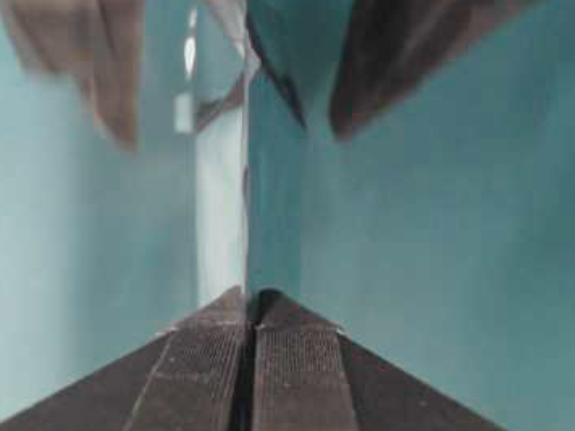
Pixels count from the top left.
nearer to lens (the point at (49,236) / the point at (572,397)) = point at (49,236)
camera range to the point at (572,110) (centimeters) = 32.8
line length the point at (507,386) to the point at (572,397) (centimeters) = 2.5
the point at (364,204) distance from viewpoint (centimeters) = 33.1
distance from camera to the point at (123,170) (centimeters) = 31.3
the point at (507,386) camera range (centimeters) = 36.2
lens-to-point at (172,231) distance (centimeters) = 32.3
